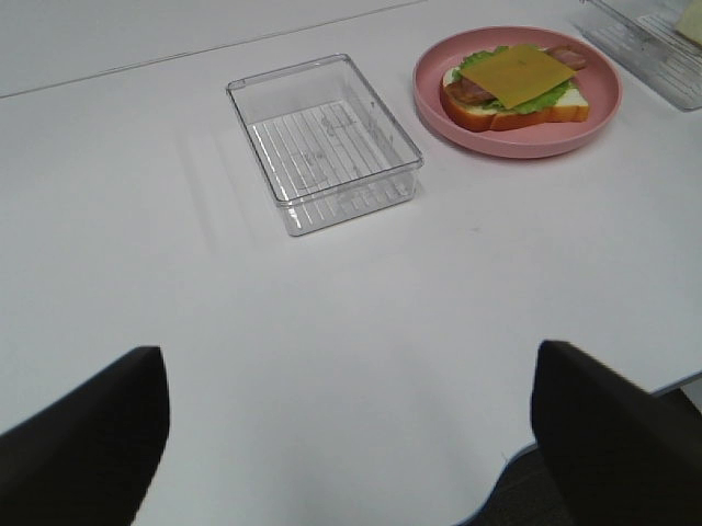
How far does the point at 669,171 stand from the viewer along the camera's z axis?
1.668ft

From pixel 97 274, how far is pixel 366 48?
0.41m

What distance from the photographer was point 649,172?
50.8 cm

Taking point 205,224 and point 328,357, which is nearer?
point 328,357

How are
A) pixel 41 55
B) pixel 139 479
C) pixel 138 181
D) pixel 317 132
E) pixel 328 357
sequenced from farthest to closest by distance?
pixel 41 55 > pixel 317 132 > pixel 138 181 > pixel 328 357 > pixel 139 479

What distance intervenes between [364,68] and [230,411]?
0.43 m

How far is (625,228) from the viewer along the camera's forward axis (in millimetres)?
466

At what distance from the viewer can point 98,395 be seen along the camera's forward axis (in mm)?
93

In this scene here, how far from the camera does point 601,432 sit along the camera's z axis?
9.4 centimetres

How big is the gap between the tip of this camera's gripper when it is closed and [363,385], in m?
0.27

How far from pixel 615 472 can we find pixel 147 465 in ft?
0.28

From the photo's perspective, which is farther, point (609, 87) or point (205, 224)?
point (609, 87)

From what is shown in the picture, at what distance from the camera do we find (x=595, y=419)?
0.313 feet

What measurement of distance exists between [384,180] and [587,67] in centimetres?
28.5

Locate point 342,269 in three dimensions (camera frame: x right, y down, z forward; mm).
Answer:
(-5, 25, 450)

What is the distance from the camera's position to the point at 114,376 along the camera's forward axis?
100 mm

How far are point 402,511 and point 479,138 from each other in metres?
0.33

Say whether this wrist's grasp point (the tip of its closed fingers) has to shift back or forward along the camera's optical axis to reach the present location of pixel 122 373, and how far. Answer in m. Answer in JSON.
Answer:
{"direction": "back", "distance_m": 0.019}

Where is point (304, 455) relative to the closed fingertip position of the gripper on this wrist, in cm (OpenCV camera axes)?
(-2.9, 10.8, 23.1)

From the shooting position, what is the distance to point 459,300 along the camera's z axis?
1.393 ft

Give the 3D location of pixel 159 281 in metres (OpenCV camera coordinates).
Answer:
(-0.157, 0.035, 0.450)

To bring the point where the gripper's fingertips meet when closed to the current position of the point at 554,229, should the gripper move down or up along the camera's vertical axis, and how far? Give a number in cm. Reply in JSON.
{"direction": "up", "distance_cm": 4.0}

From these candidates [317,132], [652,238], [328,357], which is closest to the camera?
[328,357]

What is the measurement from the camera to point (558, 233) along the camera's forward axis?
1.523 feet

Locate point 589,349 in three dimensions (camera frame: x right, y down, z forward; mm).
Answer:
(173, 79, 393)

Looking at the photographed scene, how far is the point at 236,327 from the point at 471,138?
28.2 cm
